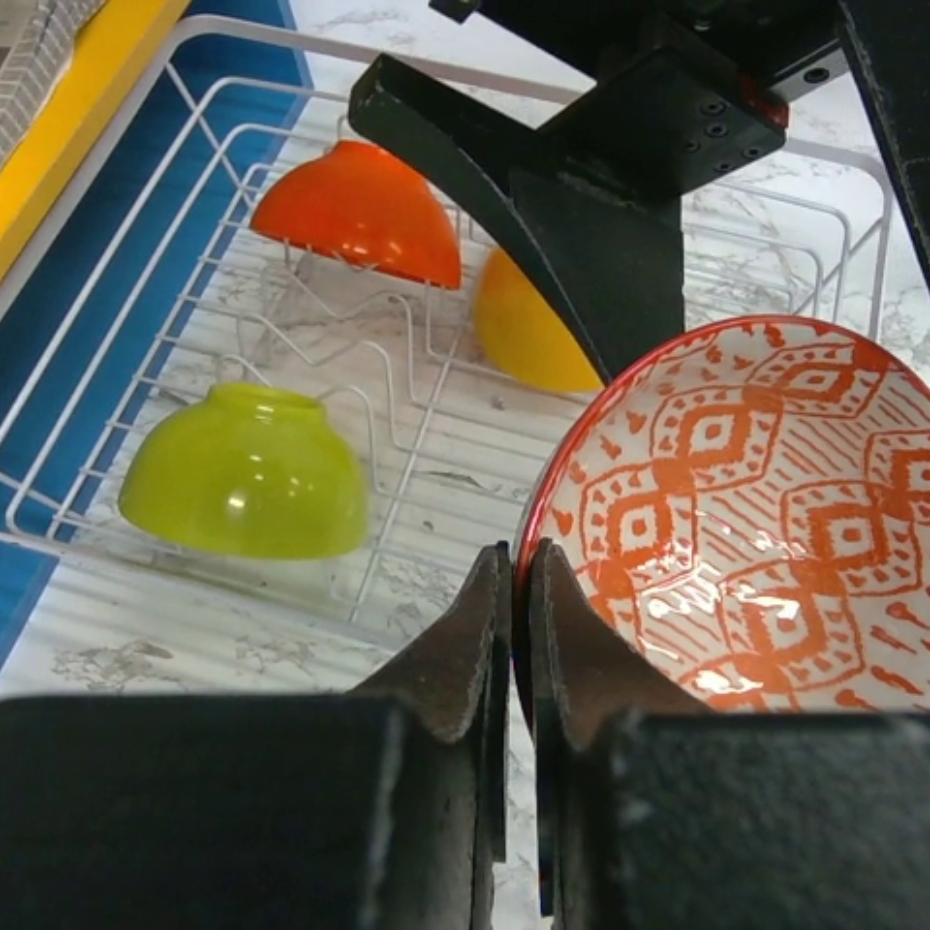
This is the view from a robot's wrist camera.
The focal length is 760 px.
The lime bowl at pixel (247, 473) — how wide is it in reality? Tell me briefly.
Around 97 mm, I'd say.

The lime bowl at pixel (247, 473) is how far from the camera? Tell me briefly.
317 mm, roughly.

